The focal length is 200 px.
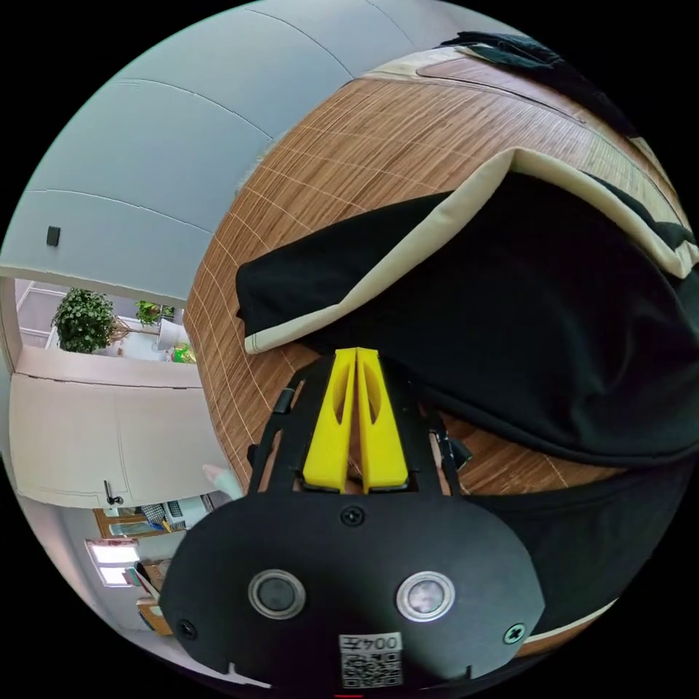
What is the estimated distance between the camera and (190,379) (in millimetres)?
1675

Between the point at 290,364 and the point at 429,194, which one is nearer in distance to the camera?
the point at 429,194

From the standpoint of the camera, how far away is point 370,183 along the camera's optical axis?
0.667 feet

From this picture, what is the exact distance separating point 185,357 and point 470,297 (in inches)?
102.11

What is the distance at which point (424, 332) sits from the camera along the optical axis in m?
0.152

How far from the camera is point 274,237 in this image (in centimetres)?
29.3

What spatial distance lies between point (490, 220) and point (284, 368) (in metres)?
0.267

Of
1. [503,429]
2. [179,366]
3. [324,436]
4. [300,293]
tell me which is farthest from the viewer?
[179,366]

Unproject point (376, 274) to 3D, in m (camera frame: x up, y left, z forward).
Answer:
(0.066, -0.019, 0.159)

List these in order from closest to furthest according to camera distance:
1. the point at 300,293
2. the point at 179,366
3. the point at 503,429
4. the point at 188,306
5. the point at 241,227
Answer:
the point at 503,429
the point at 300,293
the point at 241,227
the point at 188,306
the point at 179,366

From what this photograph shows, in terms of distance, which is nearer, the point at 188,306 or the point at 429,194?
the point at 429,194

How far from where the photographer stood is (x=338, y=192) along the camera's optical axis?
22.9 cm

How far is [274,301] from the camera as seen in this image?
0.765ft

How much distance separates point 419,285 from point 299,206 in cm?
25.2

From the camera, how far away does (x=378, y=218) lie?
0.172m

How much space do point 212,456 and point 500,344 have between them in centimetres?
206.4

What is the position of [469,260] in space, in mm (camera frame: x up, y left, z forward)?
(74, -91, 135)

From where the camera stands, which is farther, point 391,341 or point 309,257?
point 309,257

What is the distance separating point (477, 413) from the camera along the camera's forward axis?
0.129 metres

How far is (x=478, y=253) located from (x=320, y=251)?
15.9 centimetres

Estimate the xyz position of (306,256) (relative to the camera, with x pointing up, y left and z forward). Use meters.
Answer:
(0.115, 0.055, 0.219)

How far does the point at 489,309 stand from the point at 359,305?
106mm

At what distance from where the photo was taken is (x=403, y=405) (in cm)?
8.5
